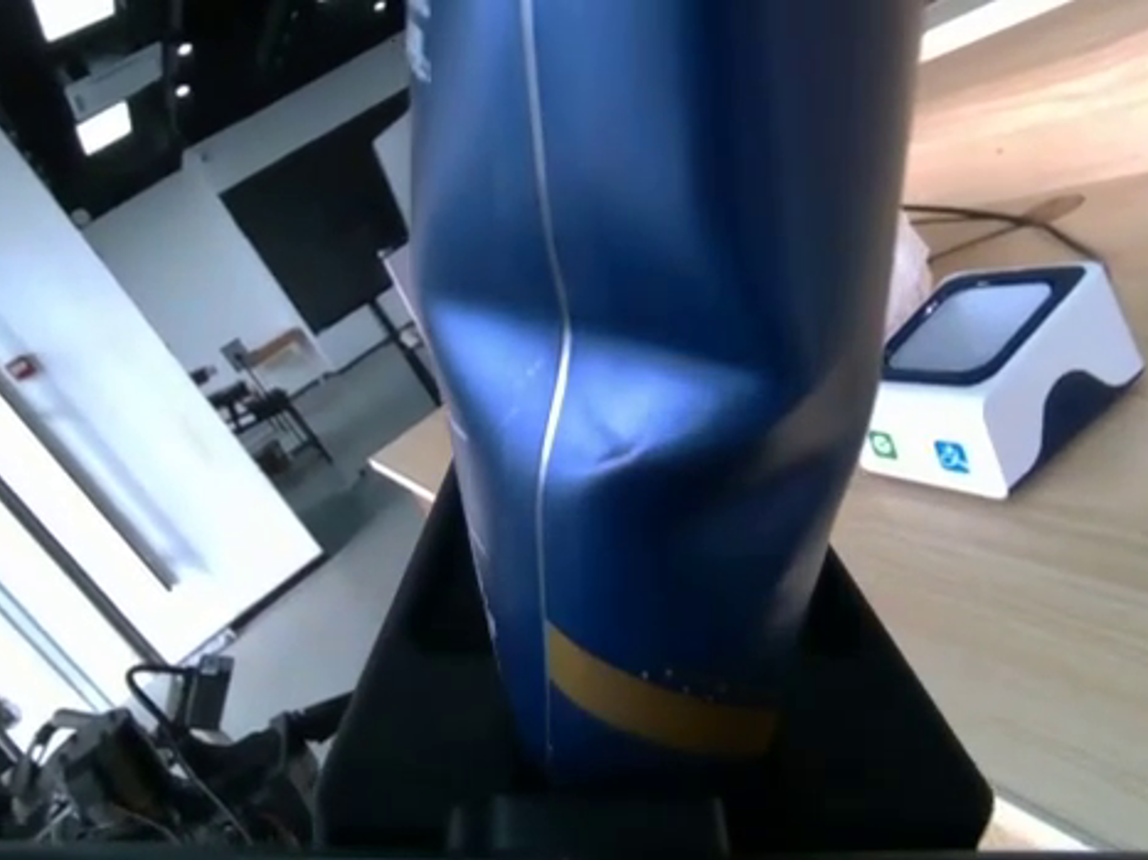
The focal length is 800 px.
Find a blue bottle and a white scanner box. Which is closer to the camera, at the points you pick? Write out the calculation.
Blue bottle: at (602, 245), depth ≈ 4.8 cm
White scanner box: at (1011, 358), depth ≈ 36.6 cm
Depths: 4.8 < 36.6
Answer: blue bottle
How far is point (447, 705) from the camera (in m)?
0.074
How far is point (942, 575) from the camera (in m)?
0.365
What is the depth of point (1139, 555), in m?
0.314
